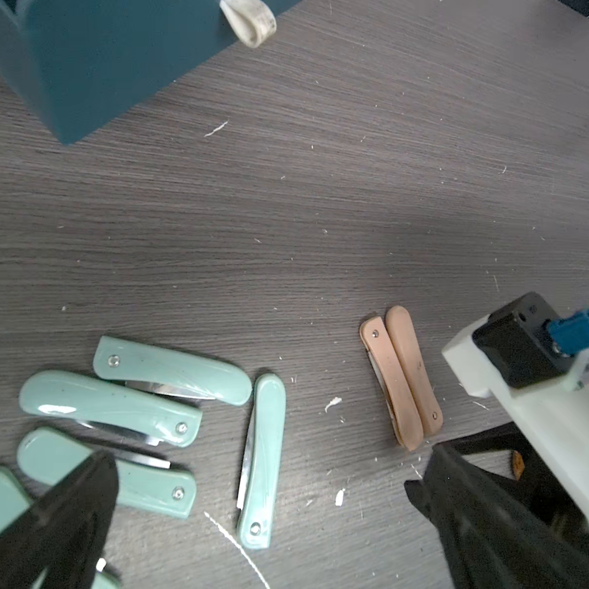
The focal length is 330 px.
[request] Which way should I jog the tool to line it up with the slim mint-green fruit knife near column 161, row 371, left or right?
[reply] left
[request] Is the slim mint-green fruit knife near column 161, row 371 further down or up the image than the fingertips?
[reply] up
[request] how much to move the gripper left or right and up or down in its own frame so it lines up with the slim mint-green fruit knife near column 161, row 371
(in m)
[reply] left by 0.063 m, down by 0.046 m
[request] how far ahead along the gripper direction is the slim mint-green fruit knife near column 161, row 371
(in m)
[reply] approximately 0.094 m
